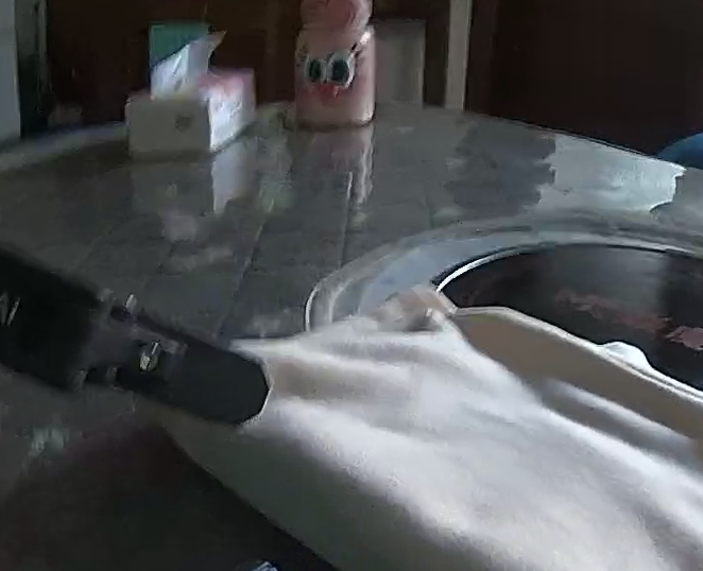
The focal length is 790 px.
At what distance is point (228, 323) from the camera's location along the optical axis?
38.8 centimetres

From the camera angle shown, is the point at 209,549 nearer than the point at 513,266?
Yes

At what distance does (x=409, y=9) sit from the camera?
2.432 m

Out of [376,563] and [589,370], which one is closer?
[376,563]

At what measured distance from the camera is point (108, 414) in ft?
1.024

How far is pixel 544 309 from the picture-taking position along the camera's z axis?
40.4 centimetres

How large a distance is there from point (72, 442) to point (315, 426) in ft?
0.373

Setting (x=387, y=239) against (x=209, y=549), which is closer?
(x=209, y=549)

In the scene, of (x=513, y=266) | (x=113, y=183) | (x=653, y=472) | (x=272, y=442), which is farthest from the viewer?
(x=113, y=183)

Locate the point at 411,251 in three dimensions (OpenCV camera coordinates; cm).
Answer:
(3.6, -2.1, 47.8)

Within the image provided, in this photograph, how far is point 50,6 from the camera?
4.159m

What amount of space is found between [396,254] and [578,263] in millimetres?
111

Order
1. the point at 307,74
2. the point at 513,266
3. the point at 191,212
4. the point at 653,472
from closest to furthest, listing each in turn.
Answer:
the point at 653,472
the point at 513,266
the point at 191,212
the point at 307,74

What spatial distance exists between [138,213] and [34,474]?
293 mm

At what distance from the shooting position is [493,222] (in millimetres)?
526

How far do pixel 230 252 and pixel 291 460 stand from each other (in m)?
0.257

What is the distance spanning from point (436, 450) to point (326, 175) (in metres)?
0.417

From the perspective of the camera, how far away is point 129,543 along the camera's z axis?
0.795ft

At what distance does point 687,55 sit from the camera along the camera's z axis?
2128 millimetres

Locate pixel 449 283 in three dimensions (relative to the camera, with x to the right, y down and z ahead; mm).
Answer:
(54, -1, 434)

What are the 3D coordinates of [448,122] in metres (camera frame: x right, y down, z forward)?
(0.098, -0.173, 0.821)

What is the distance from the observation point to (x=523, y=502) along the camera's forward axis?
208 millimetres

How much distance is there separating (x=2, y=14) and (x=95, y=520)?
4.089 meters
